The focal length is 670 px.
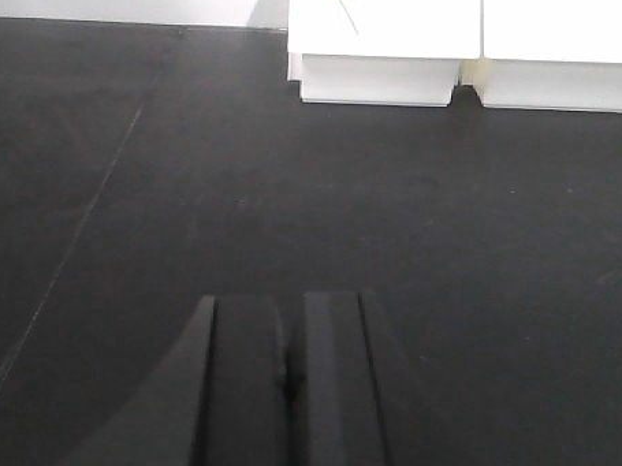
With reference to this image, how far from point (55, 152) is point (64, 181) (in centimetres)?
4.6

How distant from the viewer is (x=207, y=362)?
3.70 inches

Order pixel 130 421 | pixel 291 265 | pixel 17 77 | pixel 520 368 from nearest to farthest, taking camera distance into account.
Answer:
pixel 130 421 → pixel 520 368 → pixel 291 265 → pixel 17 77

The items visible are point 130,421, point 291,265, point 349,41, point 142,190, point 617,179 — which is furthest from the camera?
point 349,41

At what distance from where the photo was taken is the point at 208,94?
1.933ft

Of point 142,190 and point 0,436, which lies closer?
point 0,436

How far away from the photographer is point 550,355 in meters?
0.347

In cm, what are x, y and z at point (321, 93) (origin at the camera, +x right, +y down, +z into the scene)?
(1.0, -12.1, 58.0)

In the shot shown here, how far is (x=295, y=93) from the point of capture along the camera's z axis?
0.599 m

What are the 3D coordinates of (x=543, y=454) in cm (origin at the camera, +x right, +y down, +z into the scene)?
(9.7, 9.3, 29.9)

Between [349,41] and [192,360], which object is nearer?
[192,360]

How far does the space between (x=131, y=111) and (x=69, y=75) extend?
10.3cm

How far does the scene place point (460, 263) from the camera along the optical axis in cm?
40.6

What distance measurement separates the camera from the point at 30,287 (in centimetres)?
36.7

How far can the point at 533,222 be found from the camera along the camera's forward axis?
17.50 inches

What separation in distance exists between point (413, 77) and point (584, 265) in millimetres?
230

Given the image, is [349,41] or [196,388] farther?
[349,41]

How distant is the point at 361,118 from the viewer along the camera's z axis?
563mm

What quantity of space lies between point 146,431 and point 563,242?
1.289ft

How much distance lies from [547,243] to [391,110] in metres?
0.204

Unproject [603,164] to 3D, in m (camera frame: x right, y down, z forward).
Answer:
(0.218, -0.052, 0.513)

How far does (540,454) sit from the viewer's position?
0.299 m

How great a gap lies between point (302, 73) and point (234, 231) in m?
0.203
